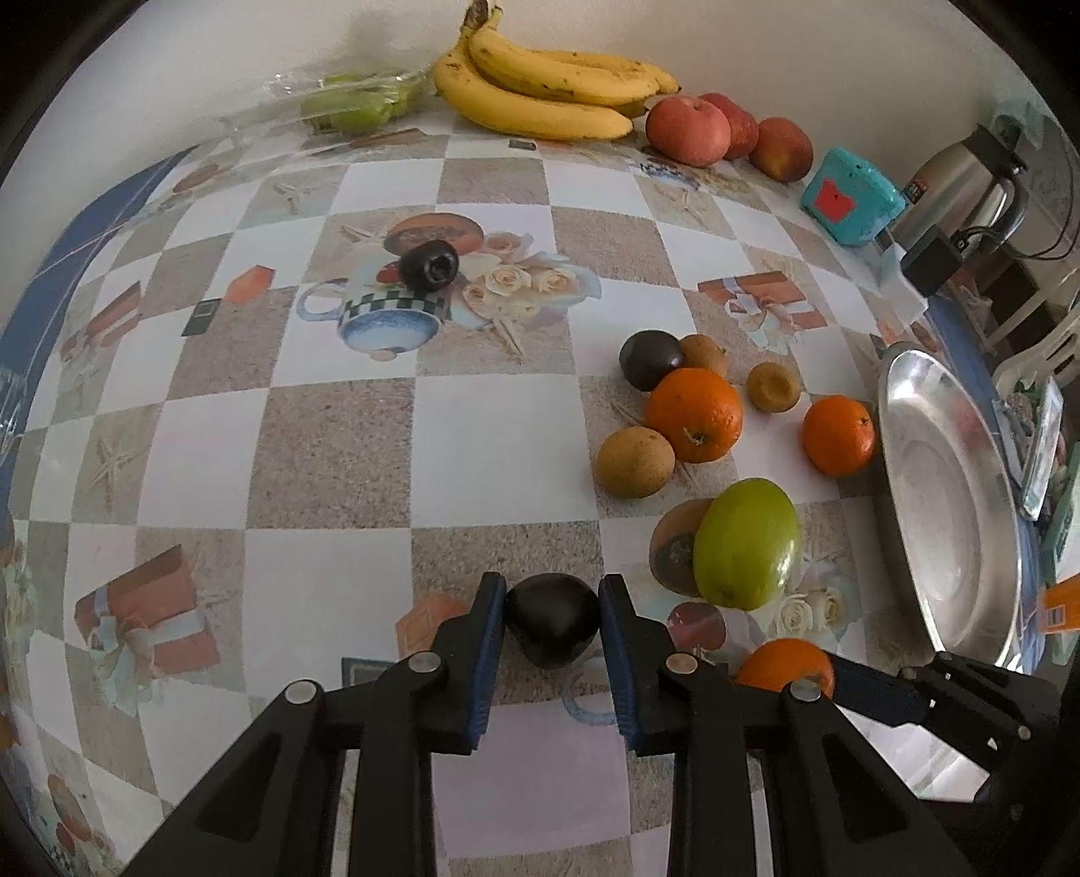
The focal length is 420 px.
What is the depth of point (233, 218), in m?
0.174
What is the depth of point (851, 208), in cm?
25.0
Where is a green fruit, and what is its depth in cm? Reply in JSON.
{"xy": [748, 543], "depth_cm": 12.2}
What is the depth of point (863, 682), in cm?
10.4
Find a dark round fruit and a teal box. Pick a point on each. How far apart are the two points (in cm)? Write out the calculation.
Dark round fruit: at (553, 613), depth ≈ 11.0 cm
Teal box: at (849, 196), depth ≈ 24.3 cm
Difference in the image plane ≈ 41.2 cm
Depth difference = 24.3 − 11.0 = 13.3 cm
Total distance = √(difference in the image plane² + depth difference²) = √(41.2² + 13.3²) = 43.3 cm
